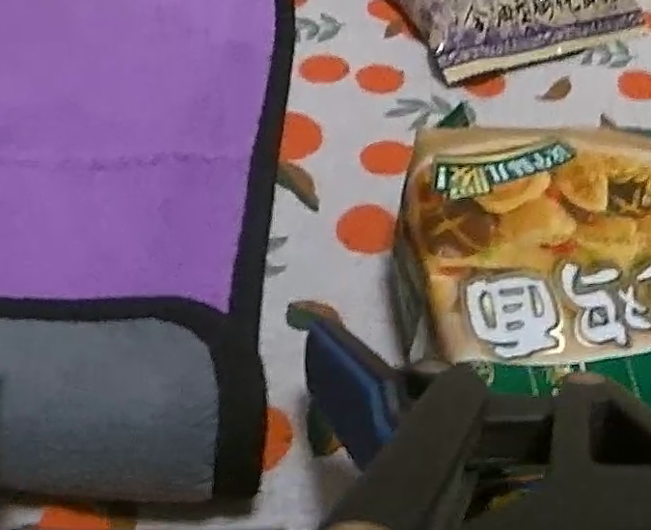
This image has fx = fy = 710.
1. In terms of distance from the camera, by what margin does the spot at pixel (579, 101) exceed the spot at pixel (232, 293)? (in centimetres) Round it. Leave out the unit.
7
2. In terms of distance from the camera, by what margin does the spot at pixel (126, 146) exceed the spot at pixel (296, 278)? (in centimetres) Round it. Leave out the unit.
3
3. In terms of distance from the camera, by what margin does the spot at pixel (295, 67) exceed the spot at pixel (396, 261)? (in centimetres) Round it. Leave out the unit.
9
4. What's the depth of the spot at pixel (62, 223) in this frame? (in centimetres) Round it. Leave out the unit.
22
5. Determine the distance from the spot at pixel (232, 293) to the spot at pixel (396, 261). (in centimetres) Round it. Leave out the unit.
5
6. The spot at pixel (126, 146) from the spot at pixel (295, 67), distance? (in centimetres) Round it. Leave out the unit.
8
